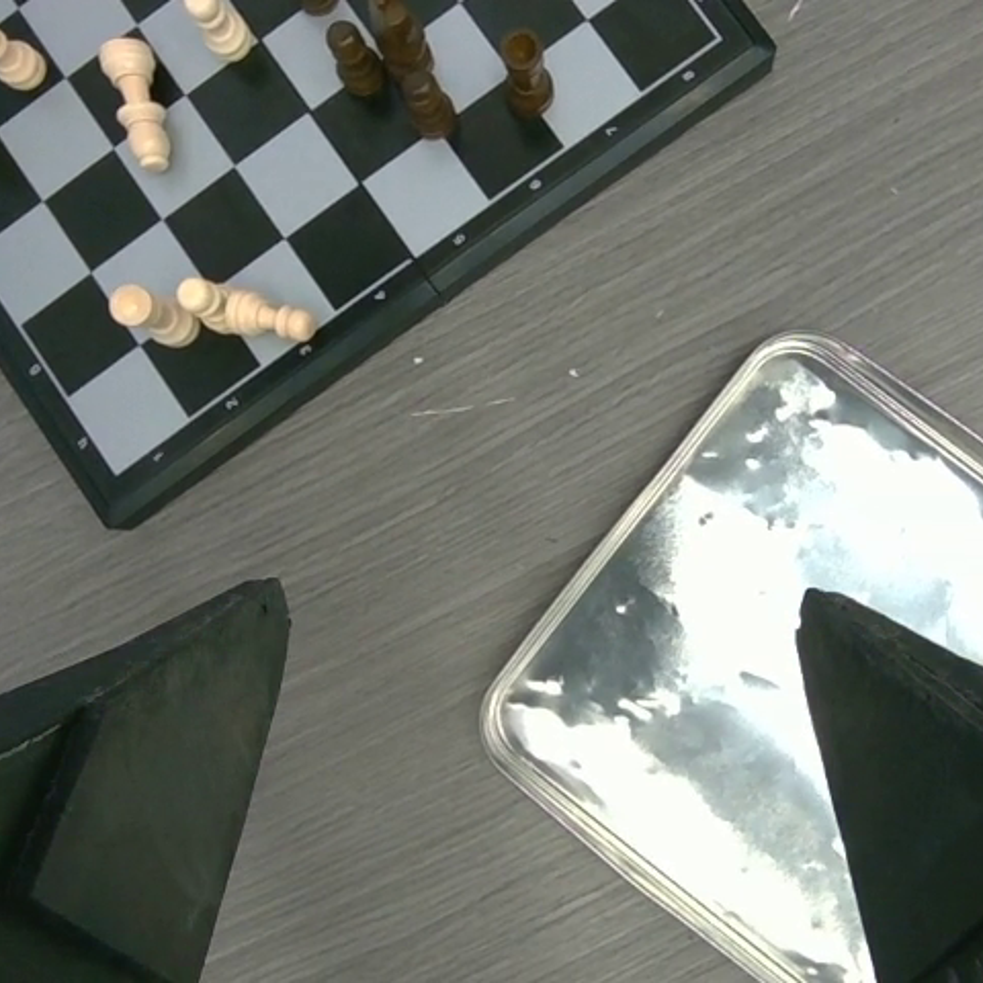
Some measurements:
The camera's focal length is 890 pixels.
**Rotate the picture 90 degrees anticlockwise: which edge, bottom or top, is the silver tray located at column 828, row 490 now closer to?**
top

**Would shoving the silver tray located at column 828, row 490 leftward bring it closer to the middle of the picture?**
yes

